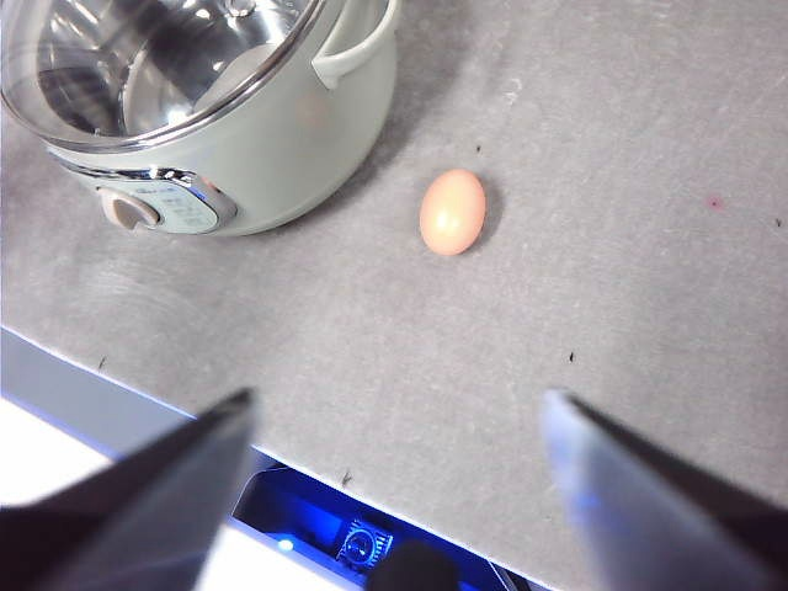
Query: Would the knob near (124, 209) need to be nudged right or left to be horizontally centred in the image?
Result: right
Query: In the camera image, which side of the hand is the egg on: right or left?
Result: right
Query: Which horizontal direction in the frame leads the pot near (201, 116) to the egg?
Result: right
